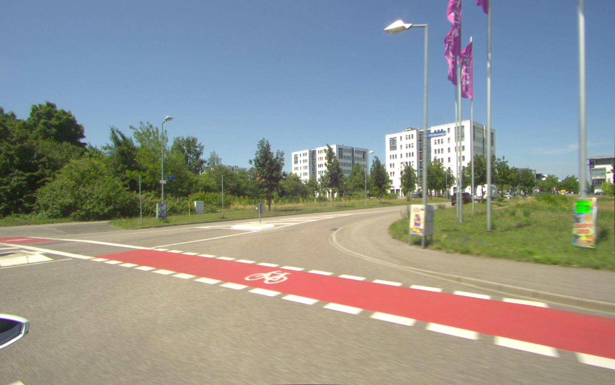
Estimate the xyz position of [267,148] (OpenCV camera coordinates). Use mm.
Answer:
(-3822, -4496, 29547)

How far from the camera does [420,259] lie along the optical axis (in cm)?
802

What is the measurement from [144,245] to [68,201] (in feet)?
57.3

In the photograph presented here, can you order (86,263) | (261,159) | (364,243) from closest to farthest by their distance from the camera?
1. (86,263)
2. (364,243)
3. (261,159)

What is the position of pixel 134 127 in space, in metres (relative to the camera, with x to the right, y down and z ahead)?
(-17.21, -6.75, 31.26)

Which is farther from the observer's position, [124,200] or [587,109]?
[124,200]

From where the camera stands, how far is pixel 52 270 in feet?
22.3

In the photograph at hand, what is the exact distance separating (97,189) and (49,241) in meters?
14.4

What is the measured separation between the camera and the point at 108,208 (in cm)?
2403

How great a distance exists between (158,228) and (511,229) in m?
17.6

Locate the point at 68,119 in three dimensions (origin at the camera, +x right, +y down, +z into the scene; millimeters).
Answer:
(-26768, -8431, 35183)

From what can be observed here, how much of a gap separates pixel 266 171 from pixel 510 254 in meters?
22.7

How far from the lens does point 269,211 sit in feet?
97.6

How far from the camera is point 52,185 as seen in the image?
24444 mm

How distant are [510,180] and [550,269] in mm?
42507

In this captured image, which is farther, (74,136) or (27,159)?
(74,136)

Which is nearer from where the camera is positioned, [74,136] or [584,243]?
[584,243]

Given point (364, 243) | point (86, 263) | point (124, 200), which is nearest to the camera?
point (86, 263)

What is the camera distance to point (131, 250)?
942 centimetres

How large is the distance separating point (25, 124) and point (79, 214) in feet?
36.7

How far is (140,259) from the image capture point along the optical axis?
318 inches

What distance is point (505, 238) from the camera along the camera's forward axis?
10849mm

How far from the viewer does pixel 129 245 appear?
34.5 ft
